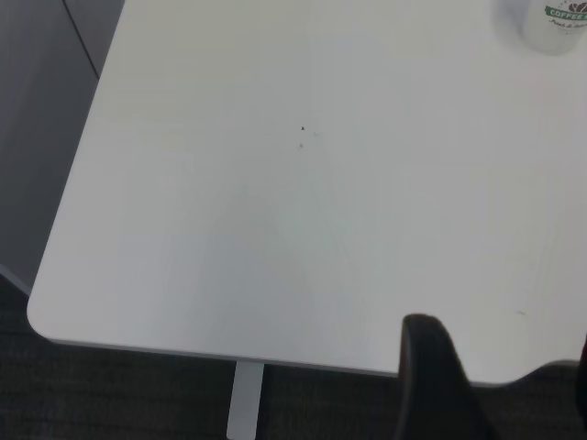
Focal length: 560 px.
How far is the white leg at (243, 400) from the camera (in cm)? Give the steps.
True span ≈ 6.0 cm
Edges: (231, 399), (258, 403)
Apparent span = √((258 − 231)² + (403 − 399)²) = 27 px
Depth = focal length × true span ÷ apparent span = 560 × 6.0 ÷ 27 = 124.4 cm
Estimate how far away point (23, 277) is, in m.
1.088
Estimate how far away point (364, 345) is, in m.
0.471
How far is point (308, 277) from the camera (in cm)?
49.7
